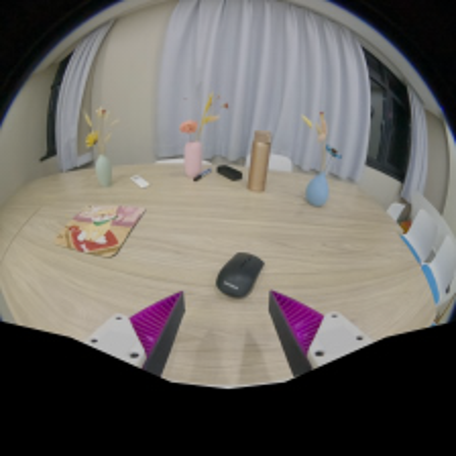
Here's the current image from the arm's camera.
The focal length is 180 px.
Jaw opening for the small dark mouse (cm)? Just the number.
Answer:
5.0
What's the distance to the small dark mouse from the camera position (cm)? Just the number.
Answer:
27.1
